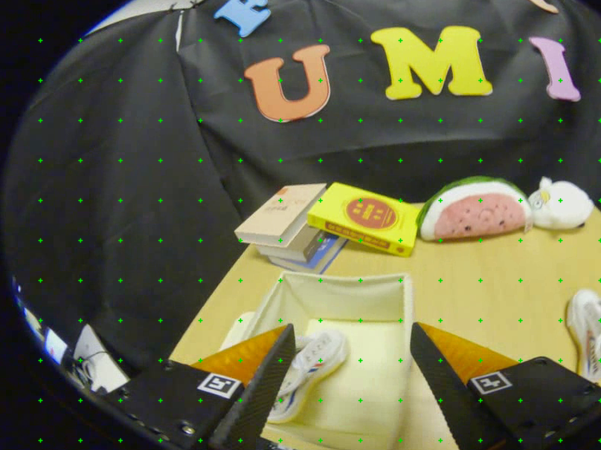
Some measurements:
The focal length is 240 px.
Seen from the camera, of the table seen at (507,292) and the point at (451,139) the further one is the point at (451,139).
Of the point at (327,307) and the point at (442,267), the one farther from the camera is the point at (442,267).
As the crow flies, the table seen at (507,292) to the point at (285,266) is 538 mm.
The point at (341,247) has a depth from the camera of 626 mm.
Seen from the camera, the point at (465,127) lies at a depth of 563 mm.
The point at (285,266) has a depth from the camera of 636 mm.
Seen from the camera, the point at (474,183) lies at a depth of 440 mm.
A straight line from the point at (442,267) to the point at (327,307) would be 282 mm long.
